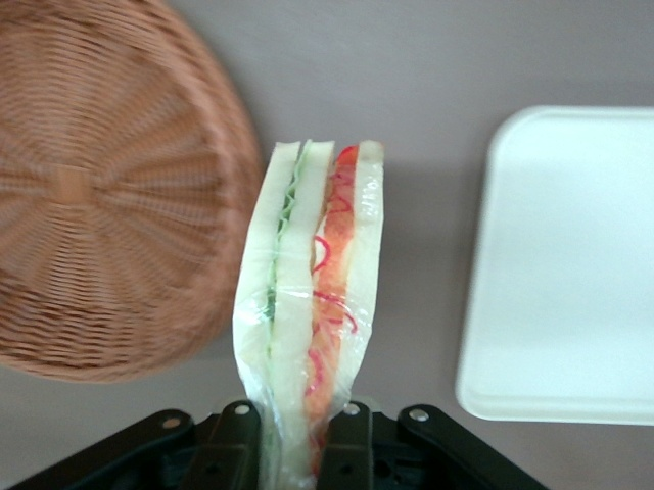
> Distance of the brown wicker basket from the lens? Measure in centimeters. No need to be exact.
29
